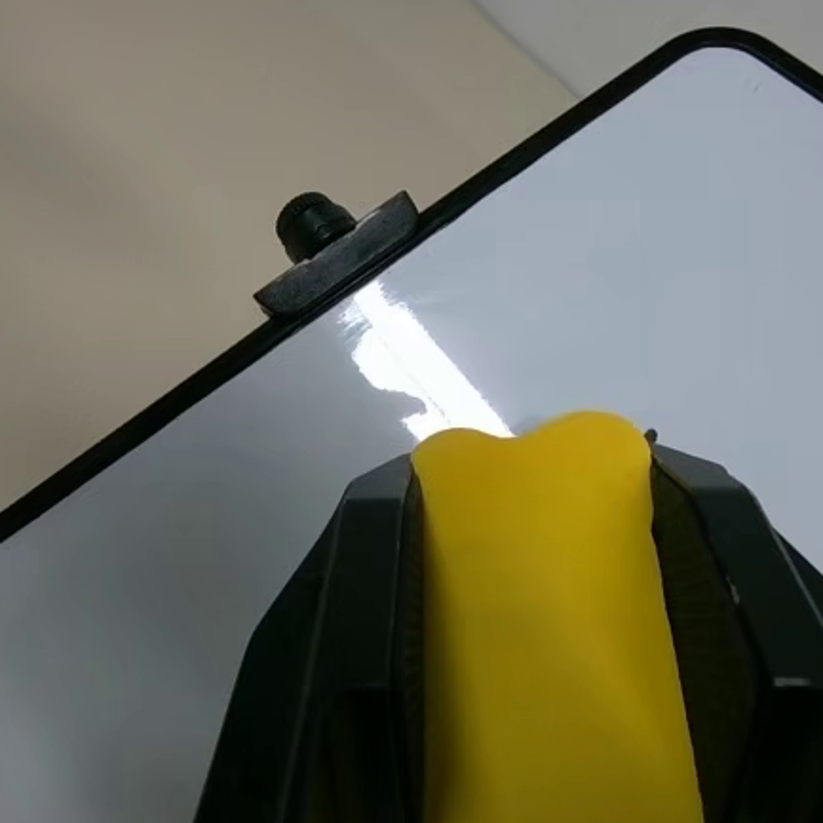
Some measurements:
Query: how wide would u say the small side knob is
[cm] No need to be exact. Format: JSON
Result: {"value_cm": 1}
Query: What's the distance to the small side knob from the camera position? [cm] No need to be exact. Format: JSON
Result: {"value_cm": 13}
